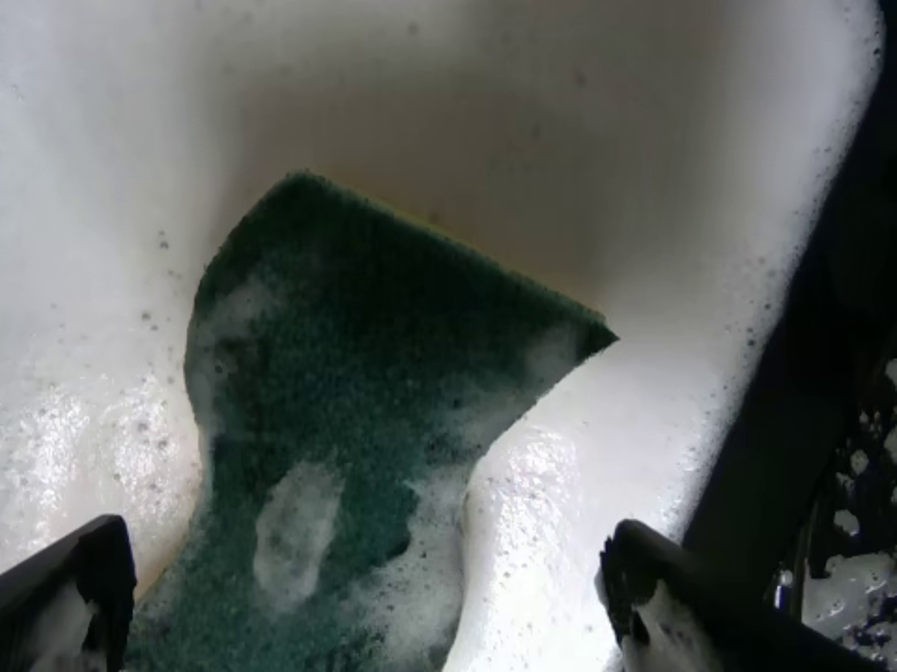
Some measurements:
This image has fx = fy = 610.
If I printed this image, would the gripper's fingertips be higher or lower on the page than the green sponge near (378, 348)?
Lower.
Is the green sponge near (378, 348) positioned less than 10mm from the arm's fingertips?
Nope.
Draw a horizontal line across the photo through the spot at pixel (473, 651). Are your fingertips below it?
Nope.
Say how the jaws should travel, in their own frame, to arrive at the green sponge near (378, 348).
2mm right; 25mm up; 21mm forward.
